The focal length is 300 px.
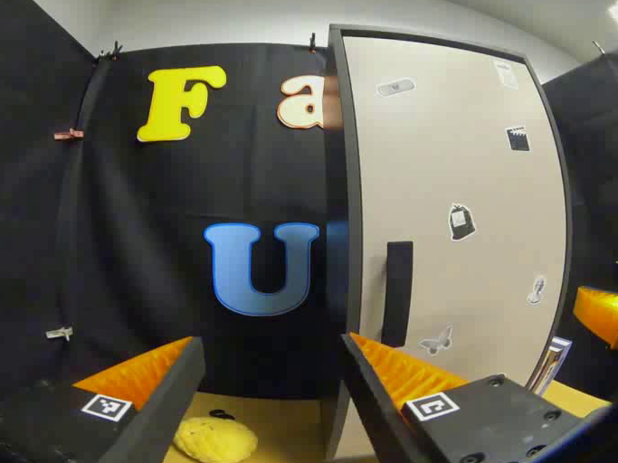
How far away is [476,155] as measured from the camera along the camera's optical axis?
35.0cm

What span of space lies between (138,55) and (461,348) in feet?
4.346

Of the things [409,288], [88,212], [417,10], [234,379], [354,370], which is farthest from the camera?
[417,10]

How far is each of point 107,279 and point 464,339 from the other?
3.028 ft

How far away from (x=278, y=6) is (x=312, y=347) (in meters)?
1.533

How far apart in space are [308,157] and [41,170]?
0.829 m

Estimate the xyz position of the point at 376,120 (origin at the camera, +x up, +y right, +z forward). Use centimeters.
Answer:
(16.2, 9.4, 34.9)

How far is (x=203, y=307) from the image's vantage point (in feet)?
2.573

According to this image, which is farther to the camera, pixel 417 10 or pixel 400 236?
pixel 417 10

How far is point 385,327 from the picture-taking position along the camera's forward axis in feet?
1.058

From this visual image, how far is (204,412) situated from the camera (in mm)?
688

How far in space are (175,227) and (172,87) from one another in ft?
1.777

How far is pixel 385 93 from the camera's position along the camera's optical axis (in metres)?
0.351

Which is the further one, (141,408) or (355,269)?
(355,269)

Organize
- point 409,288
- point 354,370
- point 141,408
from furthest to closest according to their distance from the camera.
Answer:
point 409,288
point 354,370
point 141,408

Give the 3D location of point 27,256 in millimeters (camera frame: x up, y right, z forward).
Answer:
(-110, -764, 513)

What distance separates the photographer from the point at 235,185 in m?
0.800

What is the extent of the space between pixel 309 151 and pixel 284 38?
606mm

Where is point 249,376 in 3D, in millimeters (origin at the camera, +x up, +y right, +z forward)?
(-536, -172, 811)

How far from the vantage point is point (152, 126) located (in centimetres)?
76.2

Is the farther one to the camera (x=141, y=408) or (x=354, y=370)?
(x=354, y=370)

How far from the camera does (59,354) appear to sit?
0.569 m

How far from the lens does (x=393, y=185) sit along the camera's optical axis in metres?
0.346
